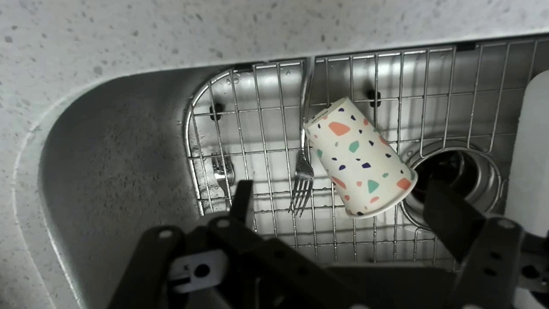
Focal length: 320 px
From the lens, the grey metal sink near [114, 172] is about 11.3 inches away.
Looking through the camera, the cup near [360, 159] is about 12.2 inches away.
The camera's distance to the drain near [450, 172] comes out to 18.3 inches.
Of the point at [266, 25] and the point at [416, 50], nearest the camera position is the point at [266, 25].
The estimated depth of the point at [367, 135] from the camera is 12.4 inches.
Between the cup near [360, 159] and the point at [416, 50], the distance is 5.4 inches.
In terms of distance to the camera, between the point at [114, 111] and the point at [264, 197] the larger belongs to the point at [264, 197].
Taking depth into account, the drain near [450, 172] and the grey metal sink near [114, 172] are 17.3 inches apart.
